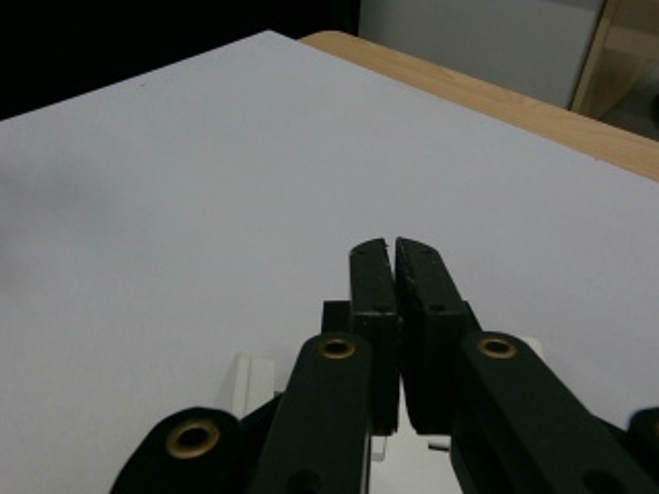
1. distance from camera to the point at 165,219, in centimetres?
30.1 centimetres
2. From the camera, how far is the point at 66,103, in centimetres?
43.2 centimetres
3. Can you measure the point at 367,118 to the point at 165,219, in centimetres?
18.8 centimetres
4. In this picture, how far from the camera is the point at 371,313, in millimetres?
75 millimetres
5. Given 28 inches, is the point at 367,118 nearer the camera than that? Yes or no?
yes
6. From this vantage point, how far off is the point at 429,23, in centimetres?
138.2 centimetres
